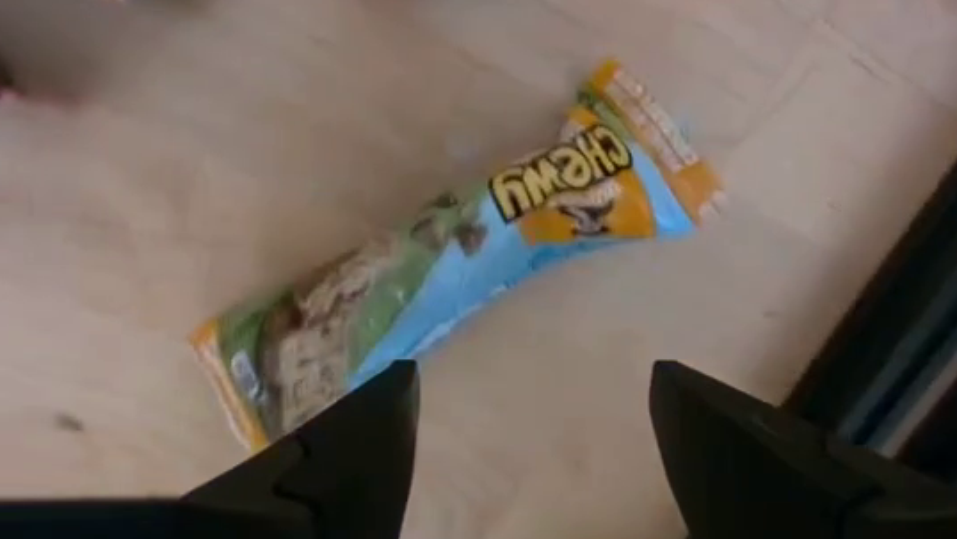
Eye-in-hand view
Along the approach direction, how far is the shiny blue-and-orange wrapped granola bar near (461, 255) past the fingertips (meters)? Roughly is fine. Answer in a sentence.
Moving straight along its axis, the tool tip reaches the level of the shiny blue-and-orange wrapped granola bar near (461, 255) after 0.03 meters.
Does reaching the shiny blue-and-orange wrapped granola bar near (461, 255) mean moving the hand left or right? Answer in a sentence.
With the gripper as reference, the shiny blue-and-orange wrapped granola bar near (461, 255) sits to the left.
